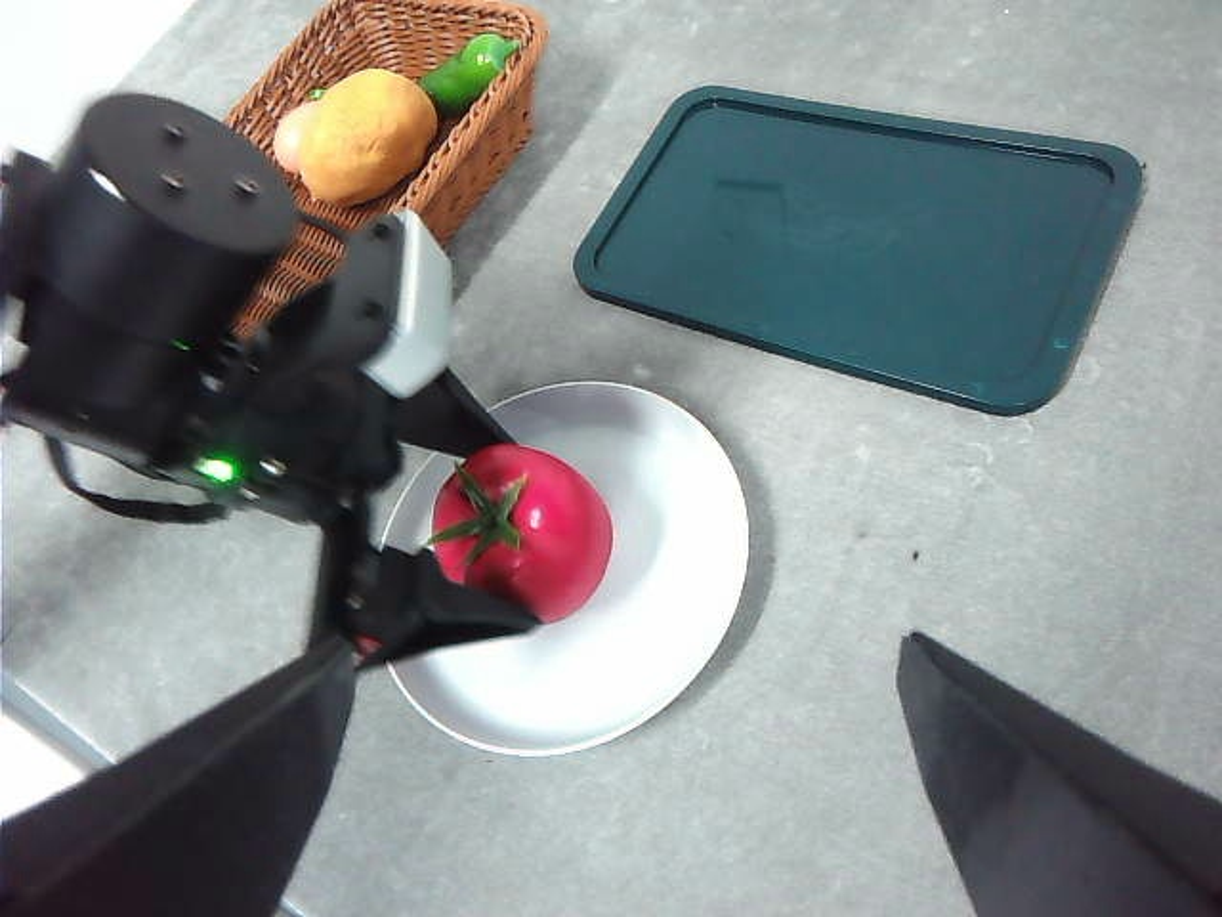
### In the real world, how long is the tray near (923, 256)?
26.5 cm

### Let me know the depth of the white plate near (558, 688).
38.6 cm

### For the tomato near (520, 520), is its width over 5 cm? Yes or no?
Yes

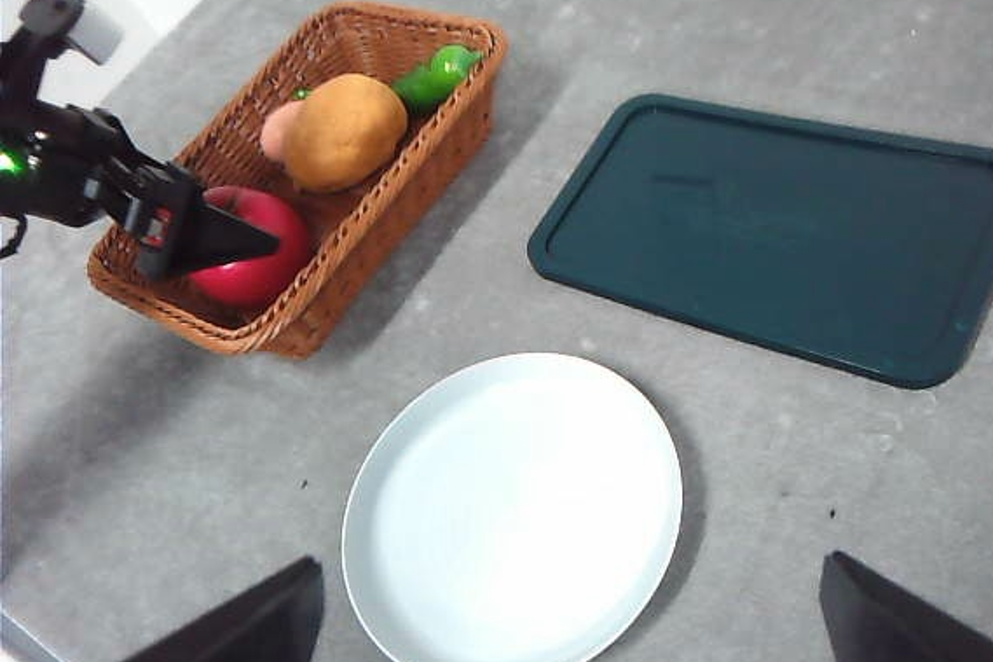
### Let me know the depth of the brown wicker basket near (374, 39).
61.1 cm

### For the white plate near (513, 510), is its width over 8 cm? Yes or no?
Yes

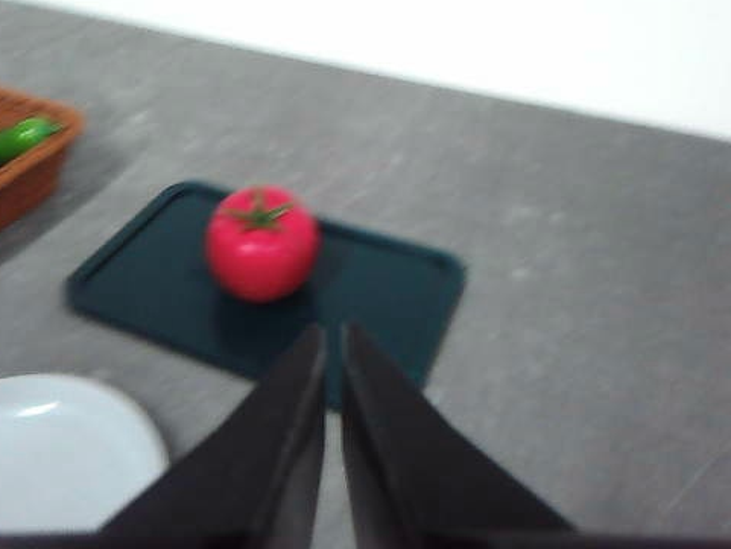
### Let me know the depth of the tomato near (262, 233).
45.9 cm

